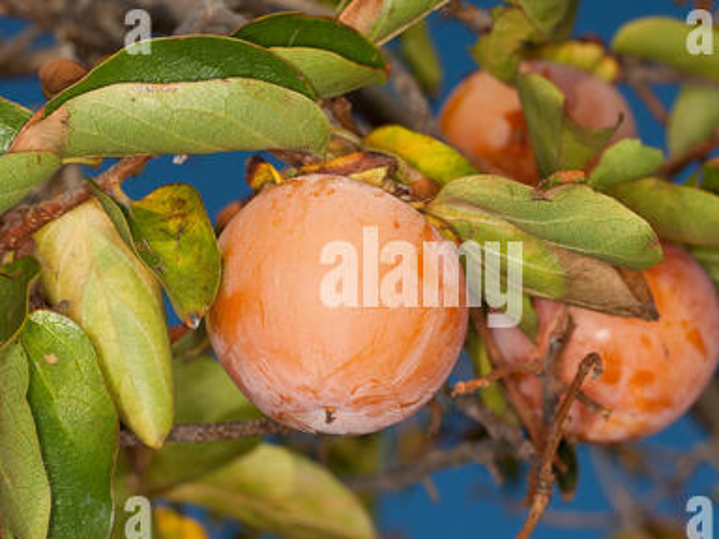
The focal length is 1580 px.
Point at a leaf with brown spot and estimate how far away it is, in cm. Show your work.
Location: (173, 244)
Edge pixels: (92, 182), (210, 304)
Size in pixels = √((210 − 92)² + (304 − 182)²) = 170 px
True size ≈ 4.4 cm
Distance = focal length × true size ÷ size in pixels = 1580 × 4.4 ÷ 170 = 40.9 cm
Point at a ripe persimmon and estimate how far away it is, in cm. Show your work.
Location: (321, 324)
Edge pixels: (264, 189), (403, 418)
Size in pixels = √((403 − 264)² + (418 − 189)²) = 268 px
True size ≈ 7.0 cm
Distance = focal length × true size ÷ size in pixels = 1580 × 7.0 ÷ 268 = 41.3 cm
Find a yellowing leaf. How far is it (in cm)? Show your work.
Location: (182, 120)
Edge pixels: (17, 139), (324, 116)
Size in pixels = √((324 − 17)² + (139 − 116)²) = 308 px
True size ≈ 7.7 cm
Distance = focal length × true size ÷ size in pixels = 1580 × 7.7 ÷ 308 = 39.5 cm
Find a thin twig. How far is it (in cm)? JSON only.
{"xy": [547, 461], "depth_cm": 46.5}
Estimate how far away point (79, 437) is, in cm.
42.2
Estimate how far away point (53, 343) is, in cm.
42.1
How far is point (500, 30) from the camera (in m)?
0.521
